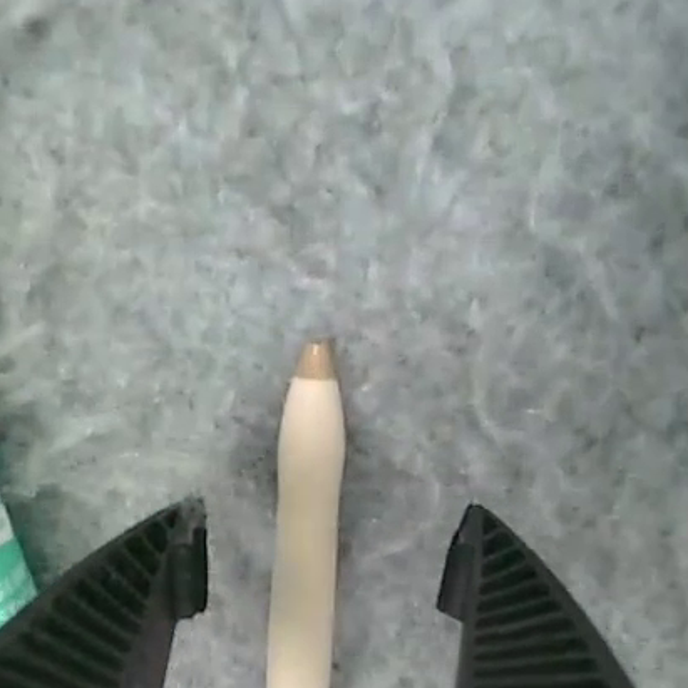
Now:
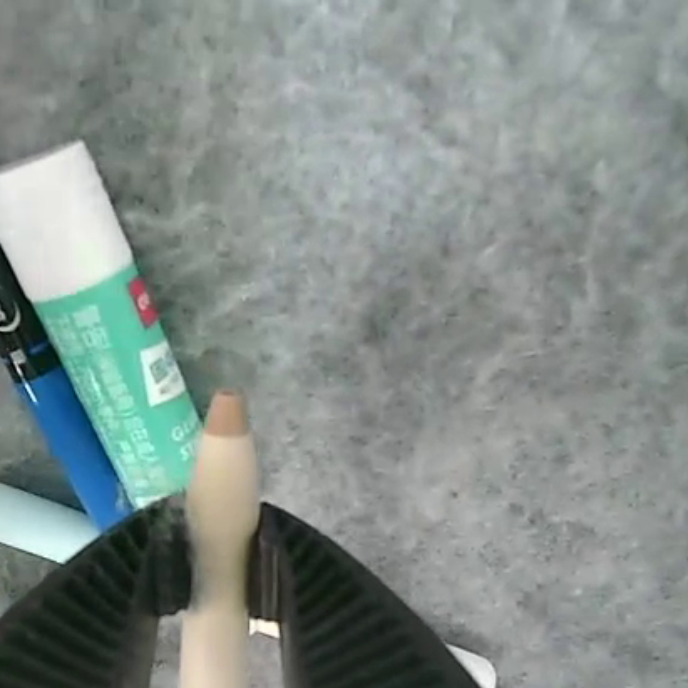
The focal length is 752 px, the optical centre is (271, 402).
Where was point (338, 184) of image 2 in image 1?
[198, 311]
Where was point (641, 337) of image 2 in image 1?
[525, 487]
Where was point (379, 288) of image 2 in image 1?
[245, 426]
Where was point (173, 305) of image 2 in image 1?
[4, 438]
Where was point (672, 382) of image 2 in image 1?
[559, 537]
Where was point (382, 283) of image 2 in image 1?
[249, 421]
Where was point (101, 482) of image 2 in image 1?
out of view
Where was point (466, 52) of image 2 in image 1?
[330, 183]
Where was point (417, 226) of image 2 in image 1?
[284, 360]
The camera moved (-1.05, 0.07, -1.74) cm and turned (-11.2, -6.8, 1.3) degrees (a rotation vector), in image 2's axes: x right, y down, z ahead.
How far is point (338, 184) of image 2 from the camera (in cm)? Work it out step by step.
In image 1: (198, 311)
Lens distortion: small
Without the rotation = (198, 311) rotated by (11.2, 6.8, -1.3) degrees = (283, 158)
Parallax in x = 283 − 338 = -55 px
Pixels from centre = 283 − 271 = 12 px
Depth = (focal length × move right − pixels from centre × move ahead) / parallax = (752 × (-1.05) − 12 × (-1.74)) / (-55) = (-789.6 − (-20.88)) / (-55) = -768.72 / (-55) = 14.0 cm
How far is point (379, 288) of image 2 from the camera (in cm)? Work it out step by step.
In image 1: (245, 426)
Lens distortion: small
Without the rotation = (245, 426) rotated by (11.2, 6.8, -1.3) degrees = (334, 277)
Parallax in x = 334 − 379 = -45 px
Pixels from centre = 334 − 271 = 63 px
Depth = (focal length × move right − pixels from centre × move ahead) / parallax = (752 × (-1.05) − 63 × (-1.74)) / (-45) = (-789.6 − (-109.62)) / (-45) = -679.98 / (-45) = 15.1 cm
